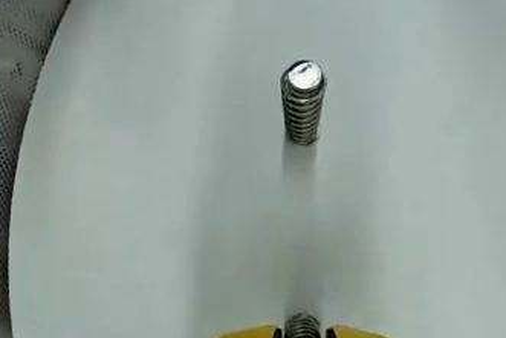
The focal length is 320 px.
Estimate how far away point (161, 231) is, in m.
0.147
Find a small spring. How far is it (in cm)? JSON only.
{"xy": [303, 80], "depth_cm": 10.2}
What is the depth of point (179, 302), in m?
0.141
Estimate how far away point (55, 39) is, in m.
0.171
